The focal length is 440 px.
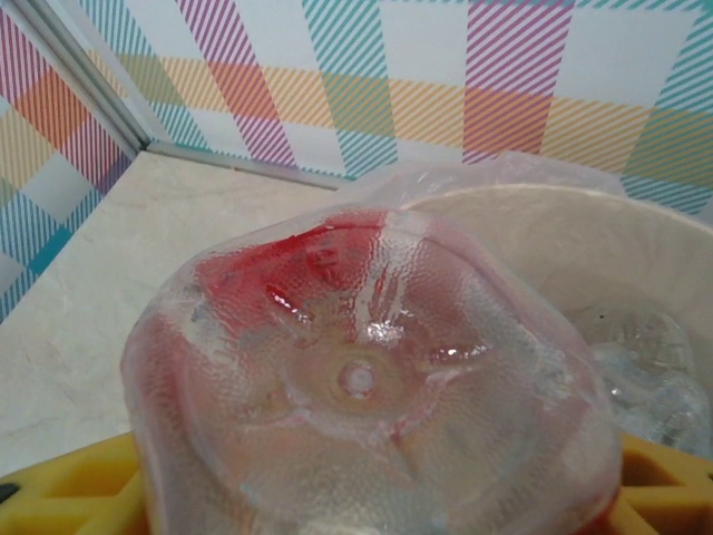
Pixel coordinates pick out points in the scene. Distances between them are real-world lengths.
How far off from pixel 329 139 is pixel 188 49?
21.9 cm

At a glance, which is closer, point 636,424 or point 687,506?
point 687,506

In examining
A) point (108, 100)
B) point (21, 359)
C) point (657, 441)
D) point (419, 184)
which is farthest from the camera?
point (108, 100)

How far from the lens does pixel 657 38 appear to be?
35.4 cm

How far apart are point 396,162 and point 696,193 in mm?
342

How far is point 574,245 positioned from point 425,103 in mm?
317

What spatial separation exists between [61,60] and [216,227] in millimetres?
354

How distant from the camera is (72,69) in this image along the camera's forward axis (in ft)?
2.214

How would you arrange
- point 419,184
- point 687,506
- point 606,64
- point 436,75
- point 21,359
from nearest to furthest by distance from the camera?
point 687,506, point 419,184, point 606,64, point 436,75, point 21,359

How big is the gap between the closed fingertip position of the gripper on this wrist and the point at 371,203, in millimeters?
145

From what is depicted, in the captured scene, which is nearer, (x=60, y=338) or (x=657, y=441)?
(x=657, y=441)

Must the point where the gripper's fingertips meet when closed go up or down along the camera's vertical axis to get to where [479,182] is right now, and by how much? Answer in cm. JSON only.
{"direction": "up", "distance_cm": 7.9}

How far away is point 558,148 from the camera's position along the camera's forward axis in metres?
0.480

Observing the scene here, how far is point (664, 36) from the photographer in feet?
1.149

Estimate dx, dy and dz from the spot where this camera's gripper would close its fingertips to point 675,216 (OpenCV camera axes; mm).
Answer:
(146, -59, 104)

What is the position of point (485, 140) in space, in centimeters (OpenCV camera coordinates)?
(15.7, -15.0, 51.1)

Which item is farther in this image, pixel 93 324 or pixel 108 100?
pixel 108 100

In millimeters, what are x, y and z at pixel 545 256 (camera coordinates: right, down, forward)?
(114, -7, 257)

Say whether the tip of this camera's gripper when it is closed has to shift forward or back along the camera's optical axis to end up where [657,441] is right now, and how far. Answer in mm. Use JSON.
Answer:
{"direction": "forward", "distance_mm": 64}

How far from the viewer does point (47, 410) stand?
54.4 centimetres

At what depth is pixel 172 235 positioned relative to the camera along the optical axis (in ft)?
2.156

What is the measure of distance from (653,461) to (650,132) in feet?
1.513

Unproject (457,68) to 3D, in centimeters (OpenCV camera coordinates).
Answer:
(10.9, -20.6, 44.8)

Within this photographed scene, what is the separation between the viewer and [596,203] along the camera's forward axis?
0.698 ft

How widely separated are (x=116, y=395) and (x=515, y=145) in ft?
1.852

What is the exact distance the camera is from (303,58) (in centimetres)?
51.5

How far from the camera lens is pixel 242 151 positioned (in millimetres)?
728
